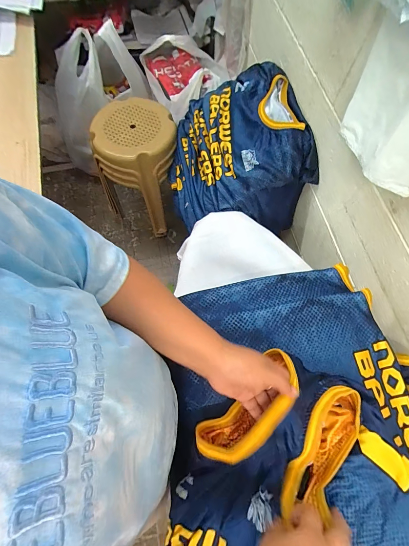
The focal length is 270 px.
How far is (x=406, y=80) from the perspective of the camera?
411mm

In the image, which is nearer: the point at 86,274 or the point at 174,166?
the point at 86,274

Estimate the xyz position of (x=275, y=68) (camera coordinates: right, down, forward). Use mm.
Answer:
(218, -633, 843)

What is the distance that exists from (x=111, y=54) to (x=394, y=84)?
1.100 m

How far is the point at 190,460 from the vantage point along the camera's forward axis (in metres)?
0.421

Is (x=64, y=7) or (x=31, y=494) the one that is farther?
(x=64, y=7)

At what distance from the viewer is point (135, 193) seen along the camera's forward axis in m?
1.524

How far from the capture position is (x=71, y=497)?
16.2 cm

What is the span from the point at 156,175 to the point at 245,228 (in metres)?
0.563

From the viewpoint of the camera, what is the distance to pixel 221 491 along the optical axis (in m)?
0.393

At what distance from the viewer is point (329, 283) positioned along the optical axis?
0.545 metres

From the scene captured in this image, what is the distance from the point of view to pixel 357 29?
540 mm

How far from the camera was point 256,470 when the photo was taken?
0.375 meters

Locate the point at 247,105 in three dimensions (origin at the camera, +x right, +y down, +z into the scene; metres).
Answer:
(0.133, -0.519, 0.847)

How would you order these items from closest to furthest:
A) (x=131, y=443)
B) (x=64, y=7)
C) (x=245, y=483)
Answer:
(x=131, y=443) < (x=245, y=483) < (x=64, y=7)

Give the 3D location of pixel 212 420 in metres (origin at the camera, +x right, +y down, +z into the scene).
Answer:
(0.013, 0.231, 0.428)

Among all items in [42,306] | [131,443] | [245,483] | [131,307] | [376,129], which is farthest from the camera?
[376,129]

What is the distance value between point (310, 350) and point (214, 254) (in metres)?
0.278

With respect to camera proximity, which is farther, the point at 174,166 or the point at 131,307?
the point at 174,166

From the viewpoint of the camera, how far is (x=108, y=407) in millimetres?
200

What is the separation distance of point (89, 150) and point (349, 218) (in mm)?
1251

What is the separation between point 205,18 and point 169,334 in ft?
4.608
